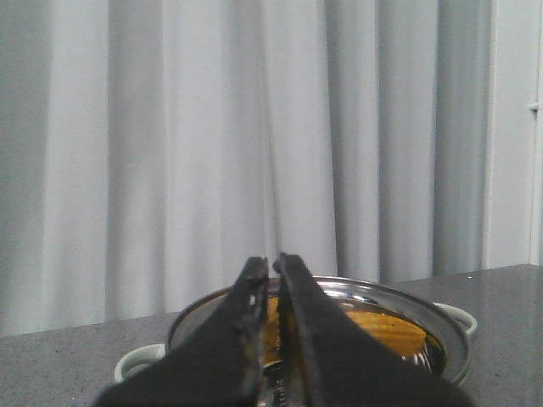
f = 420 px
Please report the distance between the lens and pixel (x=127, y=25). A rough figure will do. Around 0.68 m.
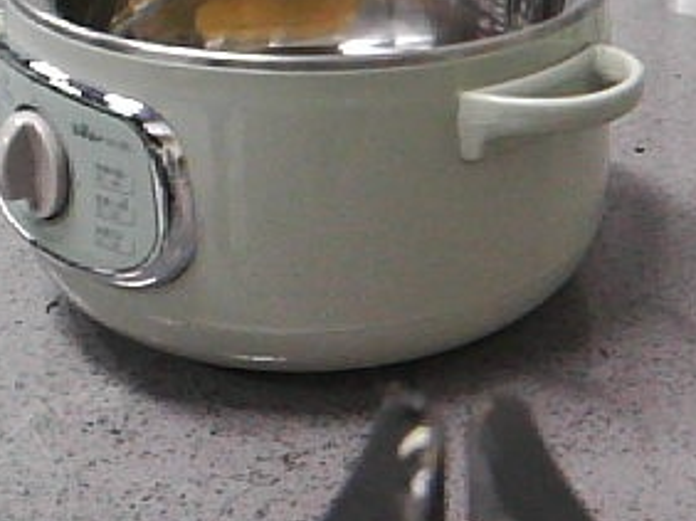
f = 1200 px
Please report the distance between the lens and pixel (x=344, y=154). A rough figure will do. Around 0.39 m.
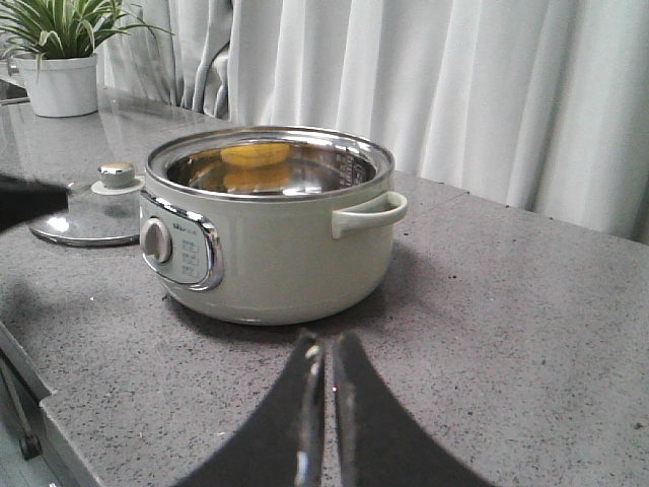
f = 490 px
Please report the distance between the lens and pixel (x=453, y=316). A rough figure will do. Around 0.47 m.
